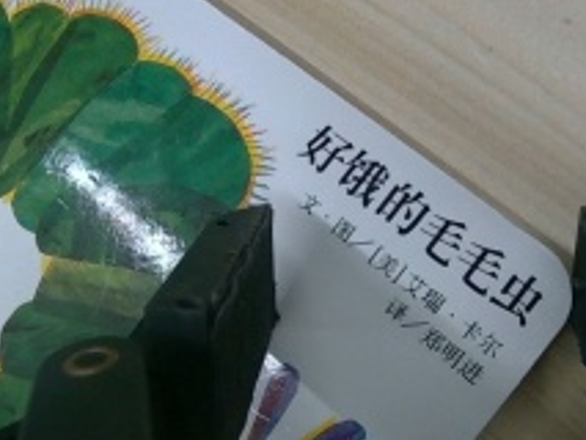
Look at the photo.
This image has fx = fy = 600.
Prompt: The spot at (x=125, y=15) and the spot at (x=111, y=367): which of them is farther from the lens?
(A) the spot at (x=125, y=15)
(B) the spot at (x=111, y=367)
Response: A

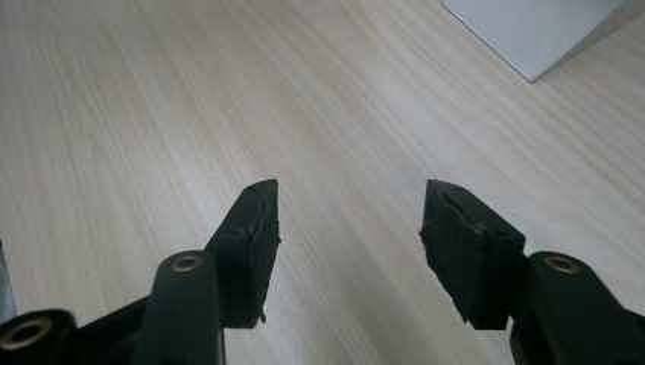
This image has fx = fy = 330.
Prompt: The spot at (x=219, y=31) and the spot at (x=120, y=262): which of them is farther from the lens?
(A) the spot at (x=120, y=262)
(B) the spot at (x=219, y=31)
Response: B

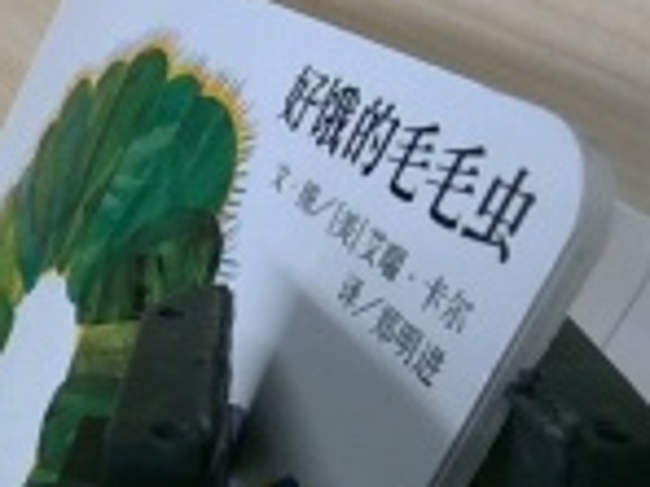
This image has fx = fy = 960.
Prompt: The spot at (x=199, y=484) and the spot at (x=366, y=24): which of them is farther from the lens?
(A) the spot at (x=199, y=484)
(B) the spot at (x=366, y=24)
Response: B

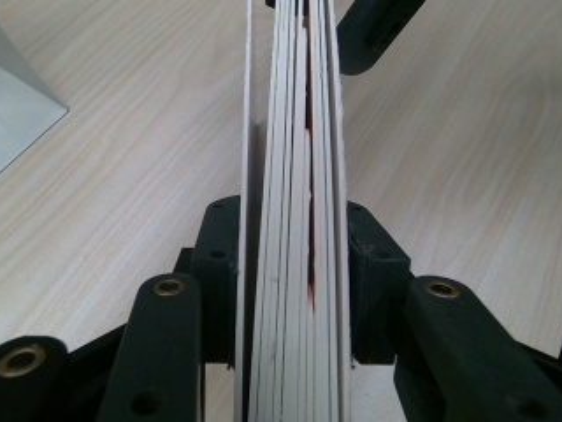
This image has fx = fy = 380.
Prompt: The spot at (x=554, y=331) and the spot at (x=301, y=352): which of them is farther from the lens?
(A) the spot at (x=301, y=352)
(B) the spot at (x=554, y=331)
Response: B

